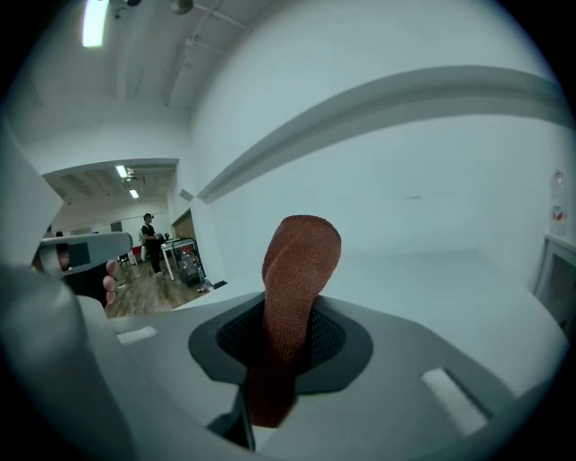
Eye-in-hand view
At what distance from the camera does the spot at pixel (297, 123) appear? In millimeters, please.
604 millimeters.

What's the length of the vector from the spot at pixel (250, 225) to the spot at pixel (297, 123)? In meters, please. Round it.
0.85 meters.

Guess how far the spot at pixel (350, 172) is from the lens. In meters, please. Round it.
0.58 meters.

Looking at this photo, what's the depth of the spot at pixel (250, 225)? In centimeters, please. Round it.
116 centimeters.

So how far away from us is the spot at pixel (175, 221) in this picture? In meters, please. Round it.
3.59 meters.

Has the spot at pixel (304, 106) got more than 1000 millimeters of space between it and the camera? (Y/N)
N.

